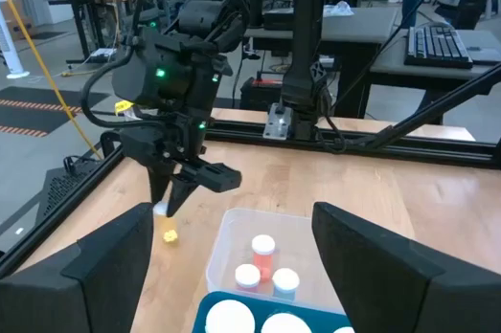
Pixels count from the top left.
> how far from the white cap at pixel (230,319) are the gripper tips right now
21.6 centimetres.
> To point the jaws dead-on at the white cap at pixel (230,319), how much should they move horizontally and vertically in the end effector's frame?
1.2 centimetres right and 17.8 centimetres down.
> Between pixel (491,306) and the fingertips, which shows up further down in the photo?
Pixel (491,306).
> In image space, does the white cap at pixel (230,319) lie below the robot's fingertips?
Yes.
